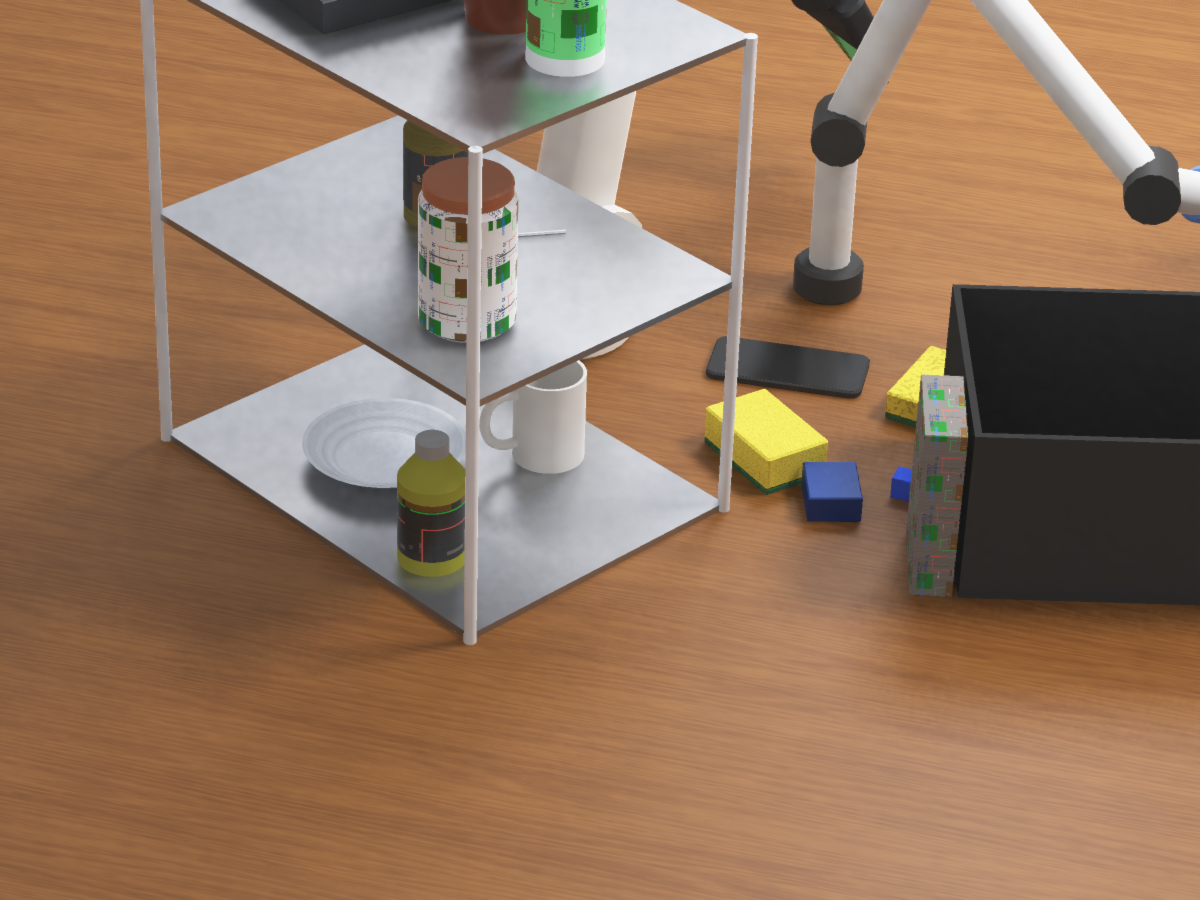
### Tell me the distance from the viewpoint to the sponge seen at [767, 441].
Options: 3.2 metres | 2.1 metres
3.2 metres

### Which lies at the greater depth: the surface at [527, 143] or the mug seen at [545, 421]?
Options: the mug seen at [545, 421] | the surface at [527, 143]
the surface at [527, 143]

### Calculate the distance from the sponge seen at [767, 441] to the phone seen at [793, 368].
Options: 0.2 metres | 0.4 metres
0.2 metres

### Tell me the distance from the viewpoint to the surface at [151, 756].
Options: 5.9 metres | 0.7 metres | 1.4 metres | 2.8 metres
2.8 metres

### What distance is the box seen at [936, 485] from the camera at?
Options: 1.4 metres | 3.0 metres
3.0 metres

### Could you estimate how far the phone seen at [793, 368] is from the camera?
Options: 3.4 metres | 6.8 metres
3.4 metres

### i need the depth for the surface at [35, 607]
Options: 1.6 metres | 3.0 metres
3.0 metres

### Tell me how far into the scene the surface at [1074, 565] sits, measured from the camera.
Options: 3.0 metres | 1.7 metres
3.0 metres

